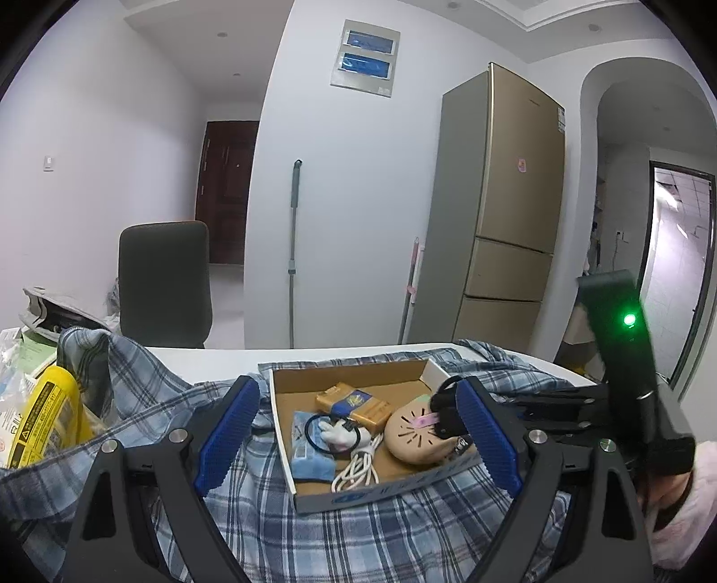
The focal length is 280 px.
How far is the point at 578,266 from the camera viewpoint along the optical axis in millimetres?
1300

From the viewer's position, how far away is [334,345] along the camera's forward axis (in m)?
1.582

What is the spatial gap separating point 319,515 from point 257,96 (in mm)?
4123

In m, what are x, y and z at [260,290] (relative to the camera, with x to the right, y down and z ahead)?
(-0.510, -0.066, 1.378)

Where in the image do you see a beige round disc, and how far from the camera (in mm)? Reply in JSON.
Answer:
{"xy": [415, 435], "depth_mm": 267}

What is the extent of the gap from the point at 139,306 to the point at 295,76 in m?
1.289

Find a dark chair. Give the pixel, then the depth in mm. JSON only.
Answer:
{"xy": [163, 282], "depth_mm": 792}

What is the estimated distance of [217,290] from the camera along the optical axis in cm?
295.5

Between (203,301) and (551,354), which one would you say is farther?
(551,354)

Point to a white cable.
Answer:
(356, 470)

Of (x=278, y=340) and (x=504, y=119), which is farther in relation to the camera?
(x=278, y=340)

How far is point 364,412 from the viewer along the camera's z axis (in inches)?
11.65

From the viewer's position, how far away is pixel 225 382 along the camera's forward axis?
29.1cm

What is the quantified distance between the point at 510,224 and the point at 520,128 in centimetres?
45.5

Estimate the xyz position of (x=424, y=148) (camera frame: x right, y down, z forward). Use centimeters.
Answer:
(36.0, -84.2, 130.8)

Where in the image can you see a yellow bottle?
(45, 417)

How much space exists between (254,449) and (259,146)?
132.9 centimetres

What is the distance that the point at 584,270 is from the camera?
1.361m

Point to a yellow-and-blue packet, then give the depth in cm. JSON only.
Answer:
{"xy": [354, 402], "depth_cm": 31.6}

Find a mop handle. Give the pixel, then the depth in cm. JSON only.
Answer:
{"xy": [291, 260], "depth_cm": 135.0}

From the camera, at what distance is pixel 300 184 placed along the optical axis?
124.8cm

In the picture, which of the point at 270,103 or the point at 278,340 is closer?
the point at 270,103

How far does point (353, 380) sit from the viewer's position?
1.233 ft
